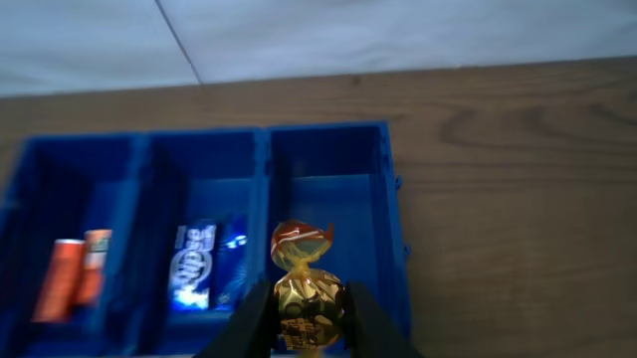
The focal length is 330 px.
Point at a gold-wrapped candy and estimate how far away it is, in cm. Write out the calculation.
Location: (309, 289)
Edge pixels: (275, 287), (339, 281)
Apparent size = sqrt((339 - 275)^2 + (287 - 281)^2) = 64 px
Physical size ≈ 1.7 cm
Depth = focal length * physical size / apparent size = 330 * 1.7 / 64 = 8.8 cm
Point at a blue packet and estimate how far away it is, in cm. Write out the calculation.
Location: (191, 263)
Edge pixels: (187, 310), (195, 222)
Apparent size = sqrt((195 - 187)^2 + (310 - 222)^2) = 88 px
Physical size ≈ 7.3 cm
Depth = focal length * physical size / apparent size = 330 * 7.3 / 88 = 27.4 cm
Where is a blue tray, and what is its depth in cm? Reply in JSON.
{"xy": [133, 183], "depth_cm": 24.4}
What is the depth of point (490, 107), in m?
0.36
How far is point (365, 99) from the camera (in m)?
0.37
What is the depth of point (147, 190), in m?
0.25
